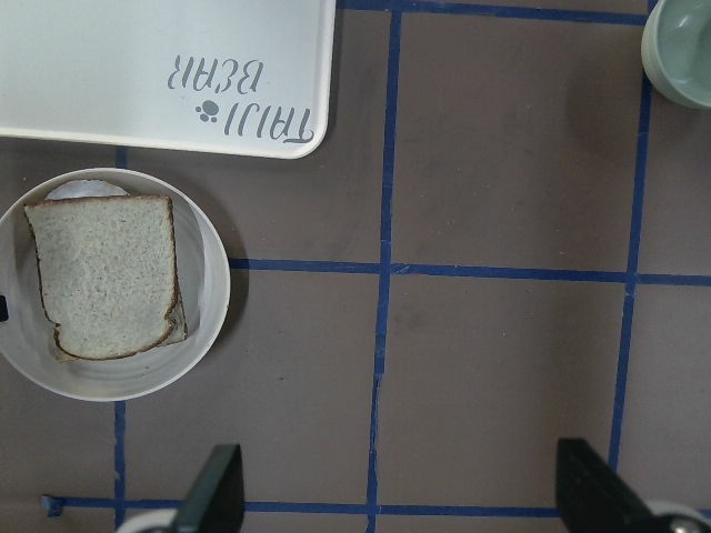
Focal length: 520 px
- What distance is pixel (401, 350) from the camera at in inches? Round it.
- 19 inches
- What distance is pixel (328, 269) from the camera at in inches? Round it.
- 19 inches
- What distance is pixel (342, 271) from the camera at in inches? Round it.
- 19 inches
- What distance is pixel (632, 129) from the camera at in inches? Round it.
- 19 inches
- What distance is pixel (294, 317) from the camera at in inches? Round it.
- 19 inches
- What distance is pixel (352, 370) from the camera at in inches? Round it.
- 20 inches
- what is distance between pixel (401, 350) and pixel (632, 129)
(in inches) Round it.
- 12 inches
- i need the depth for pixel (249, 17)
(in inches) Round it.
- 18 inches
